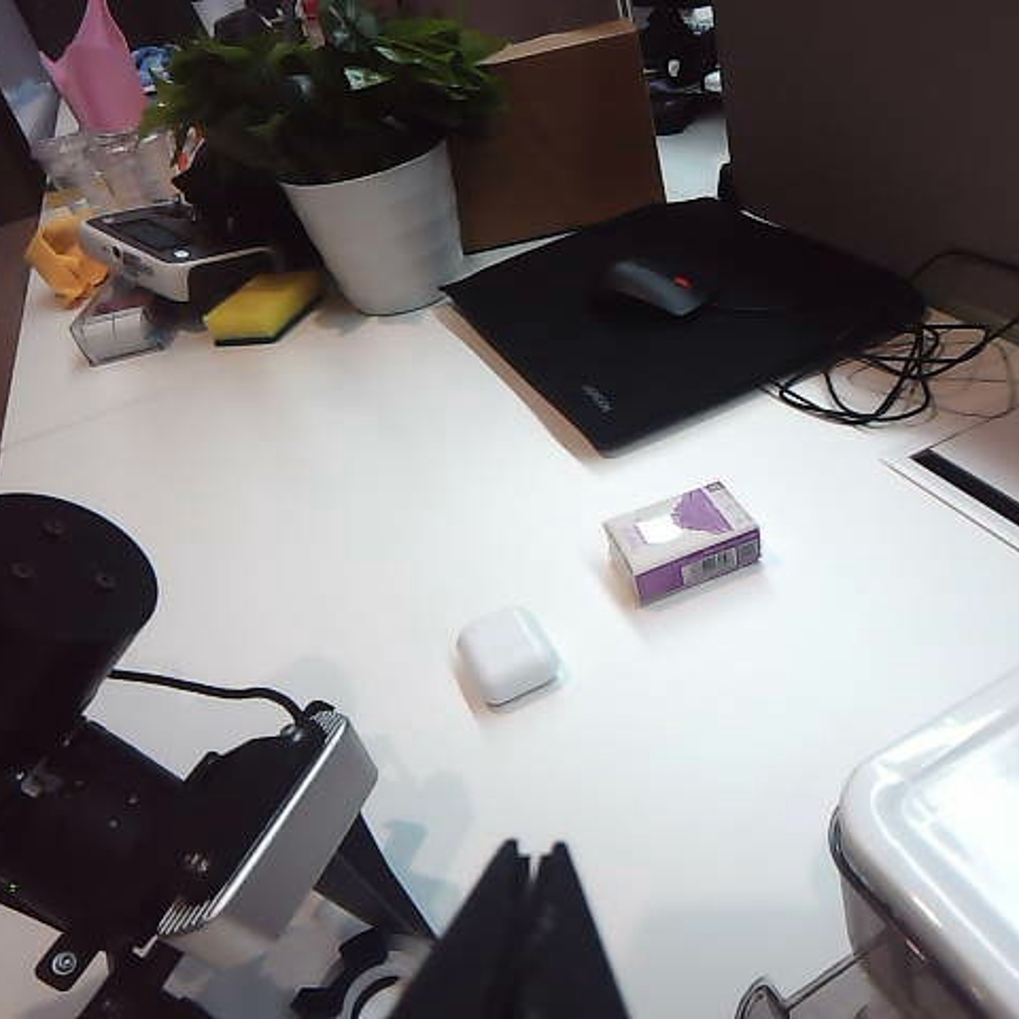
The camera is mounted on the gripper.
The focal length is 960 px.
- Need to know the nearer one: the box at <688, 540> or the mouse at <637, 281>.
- I'd say the box.
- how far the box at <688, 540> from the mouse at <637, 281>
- Around 30.8cm, point to point.
